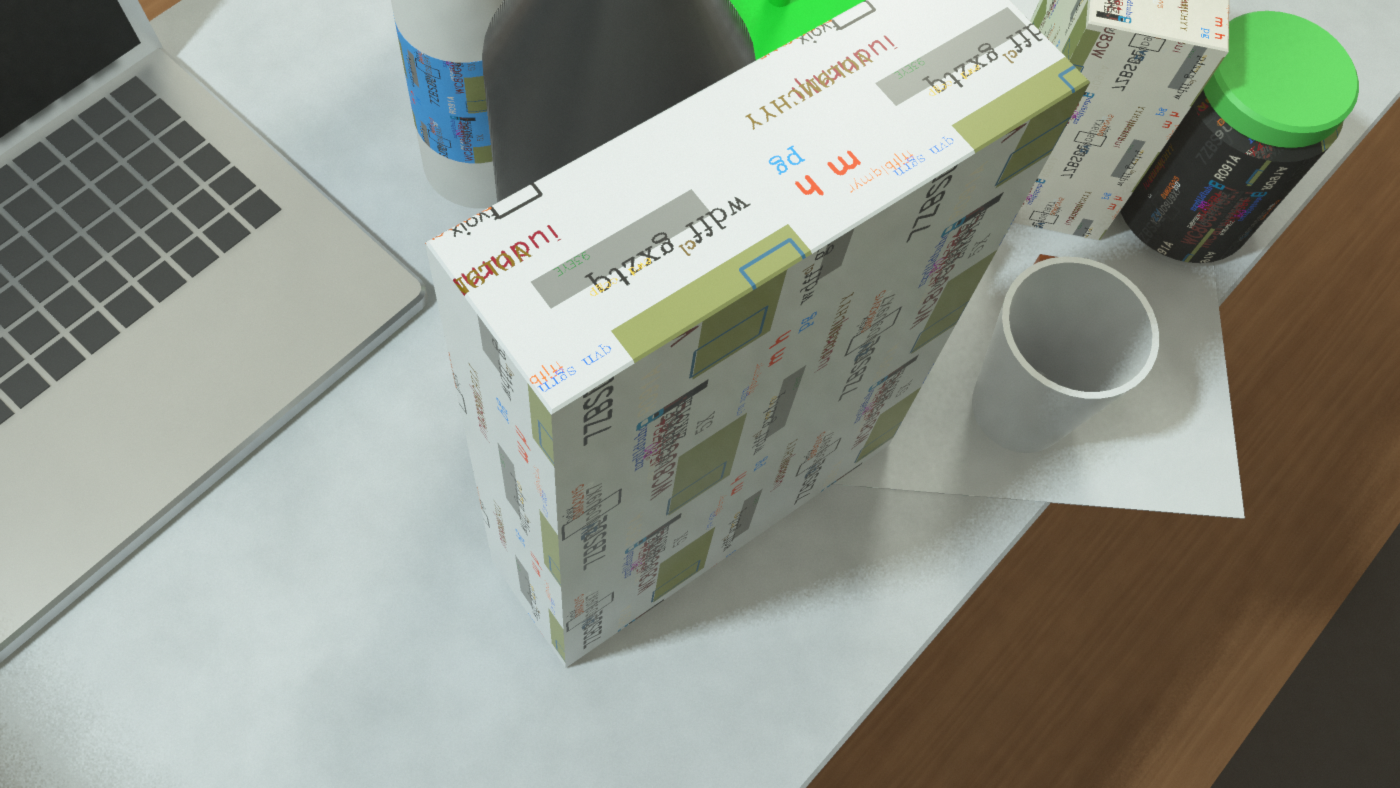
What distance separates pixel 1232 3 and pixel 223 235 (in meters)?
0.573

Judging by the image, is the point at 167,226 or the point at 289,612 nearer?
the point at 289,612

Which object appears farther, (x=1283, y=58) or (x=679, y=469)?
(x=1283, y=58)

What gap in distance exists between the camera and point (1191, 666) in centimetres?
133.9

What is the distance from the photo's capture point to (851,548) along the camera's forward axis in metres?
0.606

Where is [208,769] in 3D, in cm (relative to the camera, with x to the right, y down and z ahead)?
(-20.3, 15.5, 54.4)

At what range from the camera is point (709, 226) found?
1.139 feet

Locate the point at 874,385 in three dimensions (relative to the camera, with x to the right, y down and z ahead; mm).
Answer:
(68, -3, 511)

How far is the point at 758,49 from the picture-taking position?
2.291 feet

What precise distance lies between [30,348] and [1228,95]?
55.2 centimetres

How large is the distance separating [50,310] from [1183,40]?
0.517 m

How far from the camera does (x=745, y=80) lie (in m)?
0.368

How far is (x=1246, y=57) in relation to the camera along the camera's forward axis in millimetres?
594

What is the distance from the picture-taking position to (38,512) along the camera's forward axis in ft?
1.873

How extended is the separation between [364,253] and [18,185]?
0.170 m

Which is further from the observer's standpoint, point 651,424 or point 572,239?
point 651,424

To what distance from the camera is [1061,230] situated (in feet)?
2.246
